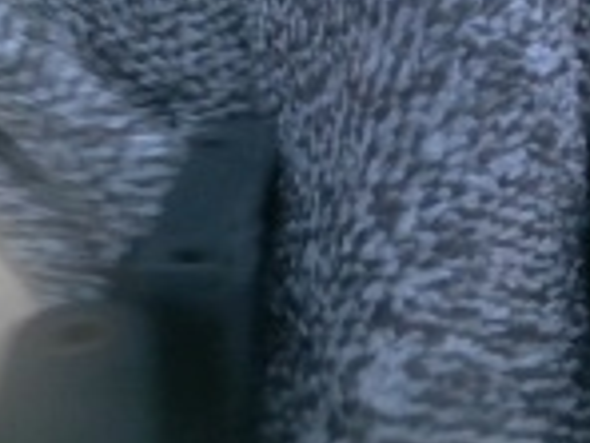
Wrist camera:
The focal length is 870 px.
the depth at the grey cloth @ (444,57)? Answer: Approx. 79 mm
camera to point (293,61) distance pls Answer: Approx. 89 mm
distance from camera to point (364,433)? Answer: Approx. 74 mm
